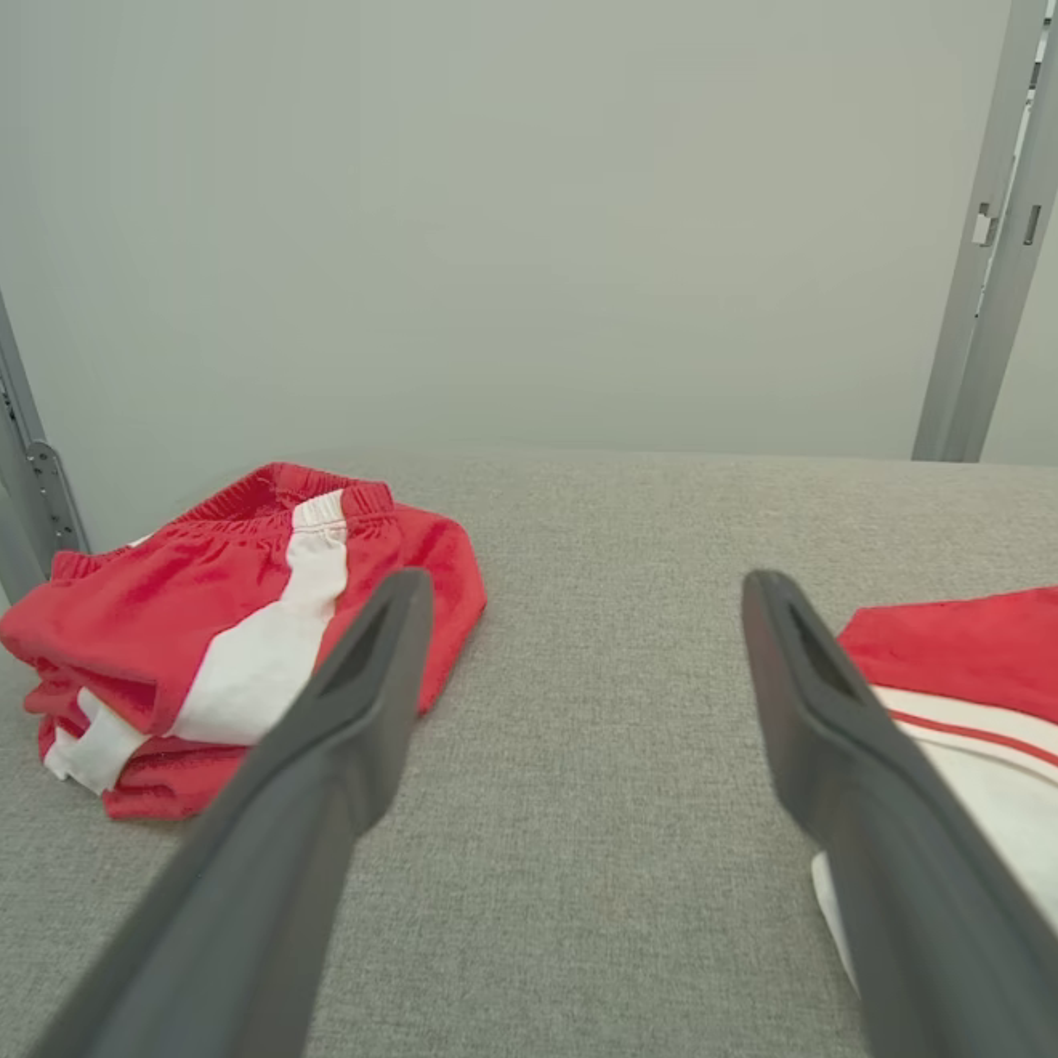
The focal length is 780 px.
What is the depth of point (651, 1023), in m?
0.20
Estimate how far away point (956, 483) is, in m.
0.47
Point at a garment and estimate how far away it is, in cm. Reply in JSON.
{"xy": [177, 630], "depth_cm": 26.4}
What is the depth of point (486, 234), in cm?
73.8
